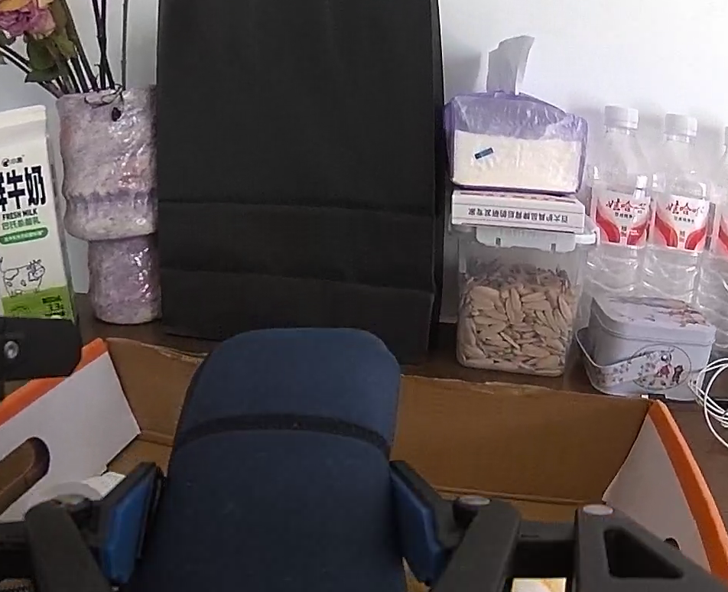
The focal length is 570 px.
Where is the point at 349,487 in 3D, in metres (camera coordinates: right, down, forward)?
(-0.002, 0.039, 0.113)

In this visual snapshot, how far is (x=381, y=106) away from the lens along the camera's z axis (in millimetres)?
429

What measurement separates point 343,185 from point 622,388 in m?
0.278

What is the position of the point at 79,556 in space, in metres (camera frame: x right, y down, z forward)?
(-0.039, 0.037, 0.067)

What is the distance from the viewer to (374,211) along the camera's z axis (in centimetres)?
45.4

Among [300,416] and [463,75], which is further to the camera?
[463,75]

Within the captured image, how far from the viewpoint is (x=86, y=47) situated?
50.3 centimetres

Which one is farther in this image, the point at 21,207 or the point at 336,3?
the point at 21,207

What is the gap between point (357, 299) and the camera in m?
0.476

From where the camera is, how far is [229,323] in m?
0.513

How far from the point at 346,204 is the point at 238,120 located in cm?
11.9

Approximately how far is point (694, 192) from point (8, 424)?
55.8 cm

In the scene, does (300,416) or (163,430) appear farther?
(163,430)

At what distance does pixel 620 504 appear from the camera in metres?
0.268

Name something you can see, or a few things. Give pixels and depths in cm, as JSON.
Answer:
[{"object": "box", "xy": [502, 437], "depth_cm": 29.3}, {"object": "dark blue padded case", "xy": [287, 399], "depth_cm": 13.0}]

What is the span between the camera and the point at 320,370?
0.456ft

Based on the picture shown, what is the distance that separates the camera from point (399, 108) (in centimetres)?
42.4

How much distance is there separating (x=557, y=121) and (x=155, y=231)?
14.84 inches
